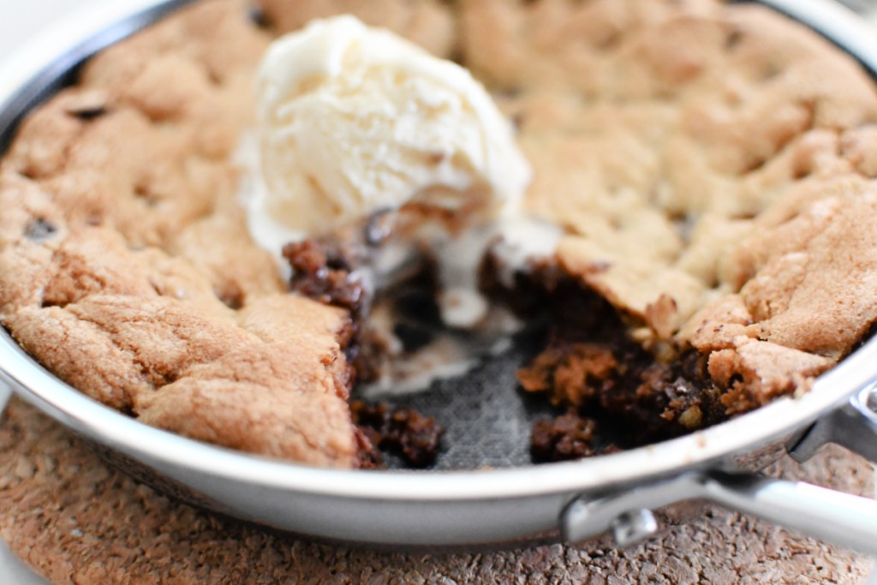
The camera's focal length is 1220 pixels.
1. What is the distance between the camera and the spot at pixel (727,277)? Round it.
approximately 26cm
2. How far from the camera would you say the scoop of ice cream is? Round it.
approximately 27cm
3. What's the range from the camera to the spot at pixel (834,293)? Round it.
approximately 24cm
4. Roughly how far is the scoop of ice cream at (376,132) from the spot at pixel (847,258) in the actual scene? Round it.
approximately 10cm
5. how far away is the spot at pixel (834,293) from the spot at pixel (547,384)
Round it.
approximately 7cm
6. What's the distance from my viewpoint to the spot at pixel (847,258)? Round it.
approximately 25cm
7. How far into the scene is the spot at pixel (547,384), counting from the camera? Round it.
approximately 28cm
